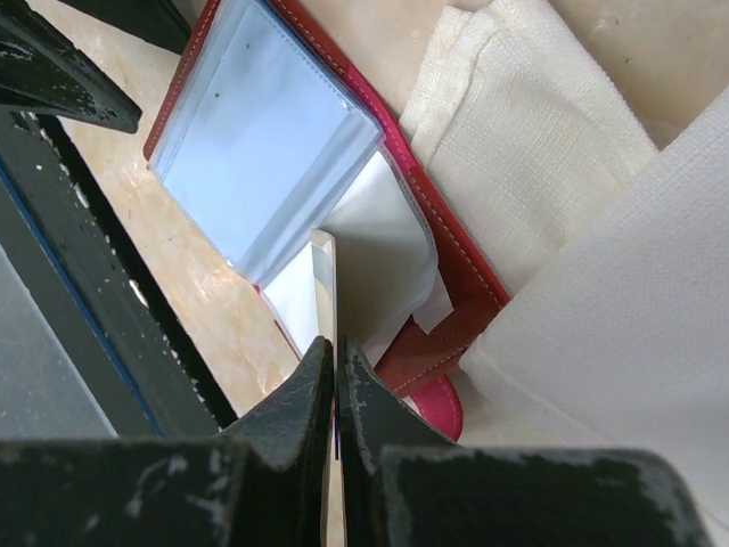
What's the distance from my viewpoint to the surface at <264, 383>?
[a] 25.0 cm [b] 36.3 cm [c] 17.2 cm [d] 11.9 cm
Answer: [a] 25.0 cm
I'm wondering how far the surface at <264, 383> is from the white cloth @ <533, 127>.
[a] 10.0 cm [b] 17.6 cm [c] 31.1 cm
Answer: [b] 17.6 cm
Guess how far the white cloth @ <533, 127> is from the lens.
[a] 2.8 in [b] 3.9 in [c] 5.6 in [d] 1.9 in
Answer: [c] 5.6 in
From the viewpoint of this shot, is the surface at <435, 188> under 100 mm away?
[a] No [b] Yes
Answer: [a] No
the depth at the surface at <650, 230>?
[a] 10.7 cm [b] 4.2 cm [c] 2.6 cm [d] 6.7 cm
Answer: [a] 10.7 cm
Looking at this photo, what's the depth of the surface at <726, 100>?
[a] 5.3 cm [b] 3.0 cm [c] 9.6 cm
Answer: [c] 9.6 cm
